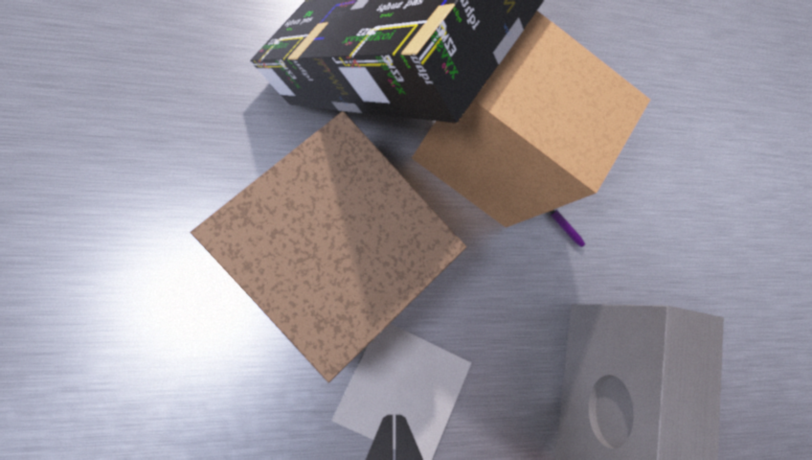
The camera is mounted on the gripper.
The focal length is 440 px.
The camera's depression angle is 76°.
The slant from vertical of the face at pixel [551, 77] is 90°.
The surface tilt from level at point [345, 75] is 90°.
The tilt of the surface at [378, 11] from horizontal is 50°.
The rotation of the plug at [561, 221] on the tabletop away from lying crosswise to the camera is 47°.
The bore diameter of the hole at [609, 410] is 4.6cm.
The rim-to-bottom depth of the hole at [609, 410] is 0.6cm.
